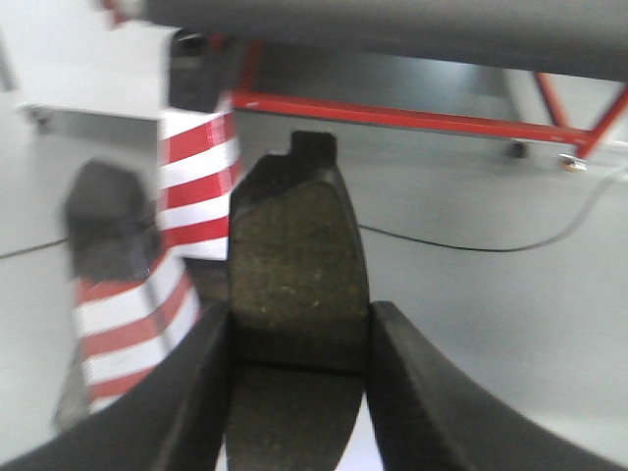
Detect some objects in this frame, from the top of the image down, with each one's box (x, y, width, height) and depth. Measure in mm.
- red metal frame: [233, 41, 395, 118]; 1744 mm
- red white striped barrier: [158, 96, 82, 164]; 1088 mm
- red white striped barrier: [74, 250, 126, 162]; 817 mm

